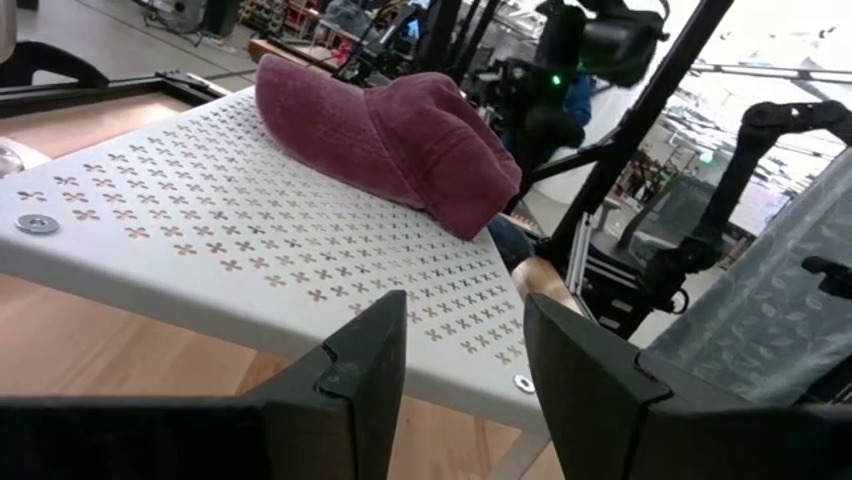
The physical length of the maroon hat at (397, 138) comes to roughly 18.8 cm.
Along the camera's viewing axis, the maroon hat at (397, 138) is 28.7 cm out.
